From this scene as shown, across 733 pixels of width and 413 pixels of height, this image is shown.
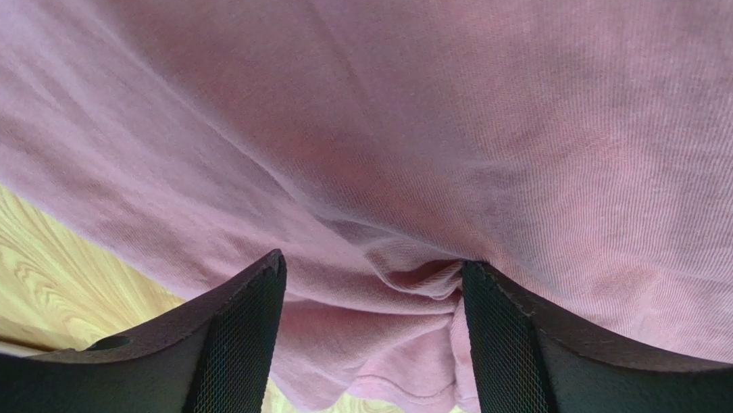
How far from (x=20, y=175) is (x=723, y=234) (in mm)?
228

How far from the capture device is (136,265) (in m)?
0.194

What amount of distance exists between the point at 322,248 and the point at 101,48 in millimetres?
91

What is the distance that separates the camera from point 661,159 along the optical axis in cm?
10.3

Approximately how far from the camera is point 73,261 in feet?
0.717

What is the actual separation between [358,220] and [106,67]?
0.082m

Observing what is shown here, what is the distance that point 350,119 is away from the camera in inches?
4.66

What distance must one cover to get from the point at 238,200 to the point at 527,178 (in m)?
0.094

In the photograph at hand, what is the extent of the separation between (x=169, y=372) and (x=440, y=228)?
0.296 ft

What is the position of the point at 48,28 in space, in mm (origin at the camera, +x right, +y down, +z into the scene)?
(-81, -45, 112)

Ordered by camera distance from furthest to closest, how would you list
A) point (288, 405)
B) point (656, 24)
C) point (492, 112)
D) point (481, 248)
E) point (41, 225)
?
point (288, 405) > point (41, 225) > point (481, 248) > point (492, 112) > point (656, 24)

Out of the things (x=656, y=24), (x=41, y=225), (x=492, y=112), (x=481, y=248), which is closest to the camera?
(x=656, y=24)

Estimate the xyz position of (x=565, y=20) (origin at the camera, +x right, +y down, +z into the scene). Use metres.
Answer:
(0.040, -0.037, 0.086)

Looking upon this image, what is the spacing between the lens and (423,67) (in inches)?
3.96

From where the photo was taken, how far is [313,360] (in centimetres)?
21.3

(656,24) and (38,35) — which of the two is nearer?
(656,24)

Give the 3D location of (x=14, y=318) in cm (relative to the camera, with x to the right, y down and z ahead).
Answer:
(-25.2, 8.0, 31.6)

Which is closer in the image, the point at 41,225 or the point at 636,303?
the point at 636,303

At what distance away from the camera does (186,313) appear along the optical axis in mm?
92

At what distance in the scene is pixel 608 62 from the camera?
90 millimetres

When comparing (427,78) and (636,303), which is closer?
(427,78)

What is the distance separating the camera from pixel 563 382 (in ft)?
0.223

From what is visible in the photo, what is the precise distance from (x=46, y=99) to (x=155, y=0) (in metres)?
0.061
